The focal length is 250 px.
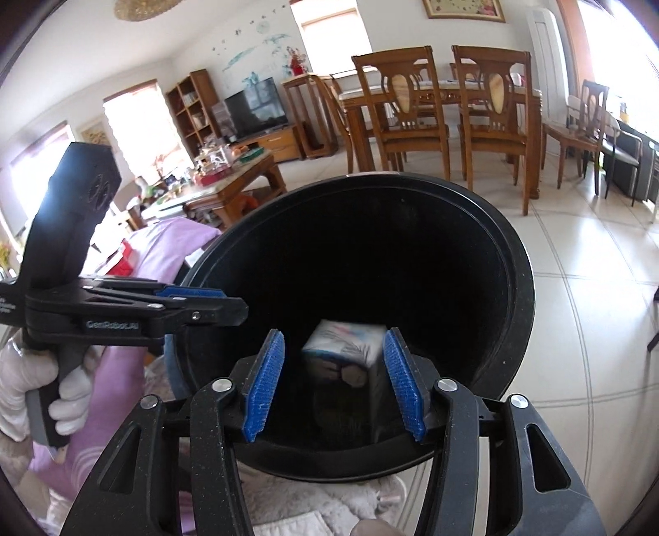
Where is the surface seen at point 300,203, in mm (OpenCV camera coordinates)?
(-34, -87, 293)

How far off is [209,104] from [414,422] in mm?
4620

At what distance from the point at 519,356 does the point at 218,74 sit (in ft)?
15.552

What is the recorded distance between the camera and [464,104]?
1.014 meters

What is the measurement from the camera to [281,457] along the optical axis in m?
0.097

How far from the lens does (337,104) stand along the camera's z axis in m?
1.797

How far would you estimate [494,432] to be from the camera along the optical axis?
2.32 inches

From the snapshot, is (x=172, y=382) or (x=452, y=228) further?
(x=452, y=228)

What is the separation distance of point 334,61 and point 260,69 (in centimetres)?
114.2

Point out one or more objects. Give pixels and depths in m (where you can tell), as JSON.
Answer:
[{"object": "milk carton", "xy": [344, 355]}, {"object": "coffee table", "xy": [223, 186], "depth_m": 1.699}]

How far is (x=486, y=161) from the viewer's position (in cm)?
193.8

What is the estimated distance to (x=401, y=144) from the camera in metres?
1.359

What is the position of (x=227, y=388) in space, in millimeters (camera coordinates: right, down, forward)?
(-33, 36, 73)

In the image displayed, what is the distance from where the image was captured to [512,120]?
1.003 m

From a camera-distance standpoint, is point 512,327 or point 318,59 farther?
point 318,59

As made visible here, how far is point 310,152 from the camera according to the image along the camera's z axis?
3.062m

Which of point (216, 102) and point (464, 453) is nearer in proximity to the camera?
point (464, 453)

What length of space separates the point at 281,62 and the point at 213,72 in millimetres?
1302
